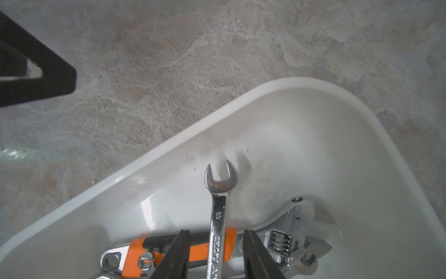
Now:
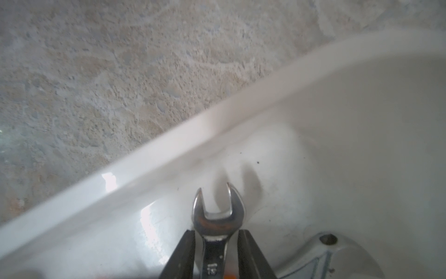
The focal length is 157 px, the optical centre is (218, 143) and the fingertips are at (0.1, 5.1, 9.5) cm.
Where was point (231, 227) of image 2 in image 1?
[229, 186]
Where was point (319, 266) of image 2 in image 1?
[290, 216]
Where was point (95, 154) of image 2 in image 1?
[140, 149]
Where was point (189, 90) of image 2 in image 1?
[201, 105]
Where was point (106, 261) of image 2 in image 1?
[147, 220]
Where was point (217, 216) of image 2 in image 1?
[220, 180]
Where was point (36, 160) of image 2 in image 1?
[102, 153]
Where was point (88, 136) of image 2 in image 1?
[136, 137]
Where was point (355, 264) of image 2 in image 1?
[314, 214]
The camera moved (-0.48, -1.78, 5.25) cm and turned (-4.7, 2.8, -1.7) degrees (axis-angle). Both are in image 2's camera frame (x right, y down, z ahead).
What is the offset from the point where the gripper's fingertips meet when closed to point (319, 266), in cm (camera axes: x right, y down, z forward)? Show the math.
Match in image 1: (290, 216)
Lens distortion: small
With the camera's turn undone = (290, 216) rotated by (4.7, -2.8, 1.7) degrees = (277, 201)
Shift in y = 201 − 266 = -65 px
Pixels from centre = 201 − 143 = 58 px
Depth = (focal length × move down − pixels from centre × move ahead) / shift = (157 × (-1.78) − 58 × 5.25) / (-65) = (-279.46 − 304.5) / (-65) = -583.96 / (-65) = 9.0 cm
Right of the camera ≈ 5.8 cm
Down from the camera ≈ 6.6 cm
From the fingertips = (right, down, depth) − fingertips = (5.8, 6.6, 9.0) − (0.1, 5.1, 9.5) = (5.7, 1.5, -0.5) cm
Between the fingers? no
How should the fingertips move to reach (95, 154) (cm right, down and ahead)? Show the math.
Match in image 1: (140, 149)
Lens distortion: small
With the camera's turn undone = (140, 149) rotated by (4.7, -2.8, 1.7) degrees = (130, 134)
Shift in x = 130 − 95 = 35 px
Pixels from centre = 130 − 218 = -88 px
Depth = (focal length × move right − pixels from centre × move ahead) / shift = (157 × (-0.48) − (-88) × 5.25) / 35 = (-75.36 − (-462)) / 35 = 386.64 / 35 = 11.0 cm
Right of the camera = (x − centre x) × depth / focal length = (95 − 218) × 11.0 / 157 = -8.6 cm
Down from the camera = (y − centre y) × depth / focal length = (154 − 143) × 11.0 / 157 = 0.8 cm
From the fingertips = (right, down, depth) − fingertips = (-8.6, 0.8, 11.0) − (0.1, 5.1, 9.5) = (-8.7, -4.3, 1.5) cm
Between the fingers? no
